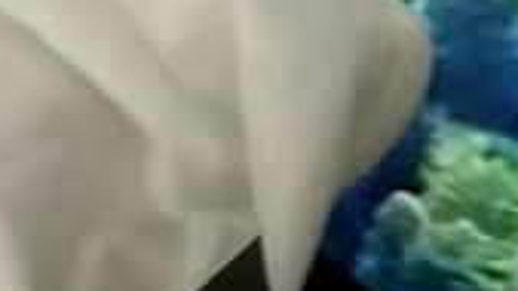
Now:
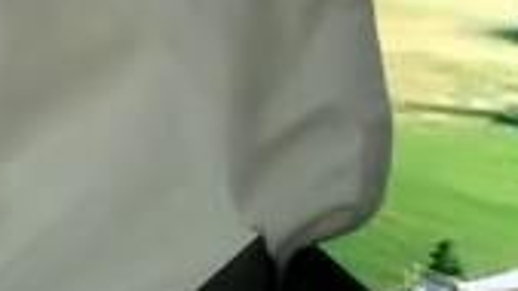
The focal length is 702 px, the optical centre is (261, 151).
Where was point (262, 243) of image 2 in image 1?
on the gripper
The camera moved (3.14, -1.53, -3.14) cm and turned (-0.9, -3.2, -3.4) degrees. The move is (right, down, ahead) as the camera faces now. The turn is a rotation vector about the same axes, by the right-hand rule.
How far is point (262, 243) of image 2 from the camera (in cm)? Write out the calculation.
Match in image 1: it moves with the camera, so can't triangulate
Depth ≈ 15.6 cm
